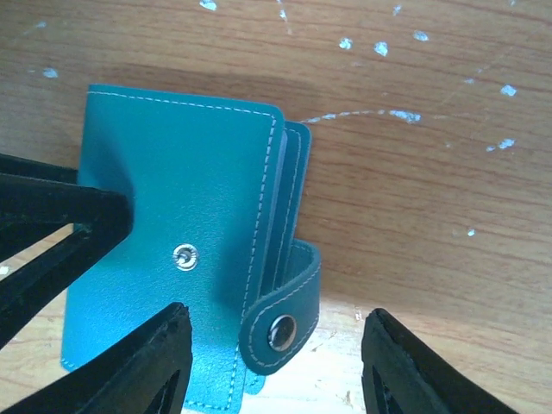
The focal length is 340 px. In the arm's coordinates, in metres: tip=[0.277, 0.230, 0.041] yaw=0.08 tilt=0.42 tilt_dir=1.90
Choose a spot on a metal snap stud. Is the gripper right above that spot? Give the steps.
Metal snap stud: at (282, 331)
Going straight down, the gripper lands at: (281, 320)
Error right in the picture ≈ 0.001 m
Error up in the picture ≈ 0.000 m
Picture right, in the arm's axes = (cos(yaw), sin(yaw)) = (cos(0.08), sin(0.08)) = (0.997, 0.080)
Picture up, in the arm's axes = (-sin(yaw), cos(yaw)) = (-0.080, 0.997)
Move = error right × picture right + error up × picture up = 0.001 × (0.997, 0.080) + 0.000 × (-0.080, 0.997) = (0.001, 0.000) m
New position = tip + move = (0.277, 0.230) + (0.001, 0.000) = (0.278, 0.230) m
Distance to move = √(0.001² + 0.000²) = 0.001 m
Lined up (within 0.02 m)? 0.001 < 0.02, so yes
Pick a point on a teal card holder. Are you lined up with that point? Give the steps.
Teal card holder: at (210, 170)
Going straight down, the gripper lands at: (281, 320)
Error right in the picture ≈ -0.024 m
Error up in the picture ≈ 0.043 m
Picture right, in the arm's axes = (cos(yaw), sin(yaw)) = (cos(0.08), sin(0.08)) = (0.997, 0.080)
Picture up, in the arm's axes = (-sin(yaw), cos(yaw)) = (-0.080, 0.997)
Move = error right × picture right + error up × picture up = -0.024 × (0.997, 0.080) + 0.043 × (-0.080, 0.997) = (-0.027, 0.041) m
New position = tip + move = (0.277, 0.230) + (-0.027, 0.041) = (0.250, 0.271) m
Distance to move = √((-0.027)² + 0.041²) = 0.049 m
Lined up (within 0.02 m)? 0.049 ≥ 0.02, so no
